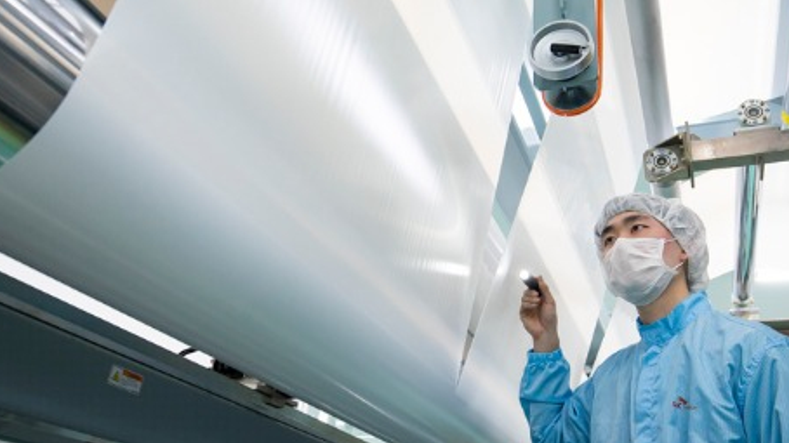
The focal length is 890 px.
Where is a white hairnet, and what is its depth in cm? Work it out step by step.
Pixel: (668, 219)
Endpoints: (610, 198), (709, 256)
Span in pixels = sqrt((709 - 610)**2 + (256 - 198)**2) = 115 px
Actual span ~ 24.5 cm
Depth = focal length * actual span / span in pixels = 890 * 24.5 / 115 = 189.6 cm
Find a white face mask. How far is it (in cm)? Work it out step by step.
Pixel: (638, 270)
Endpoints: (614, 240), (659, 296)
Span in pixels = sqrt((659 - 614)**2 + (296 - 240)**2) = 72 px
Actual span ~ 14.7 cm
Depth = focal length * actual span / span in pixels = 890 * 14.7 / 72 = 181.7 cm
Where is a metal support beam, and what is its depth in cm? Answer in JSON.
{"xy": [753, 150], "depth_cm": 240.7}
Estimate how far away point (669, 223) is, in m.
1.907
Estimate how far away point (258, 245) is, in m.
0.993
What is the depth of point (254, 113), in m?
0.954
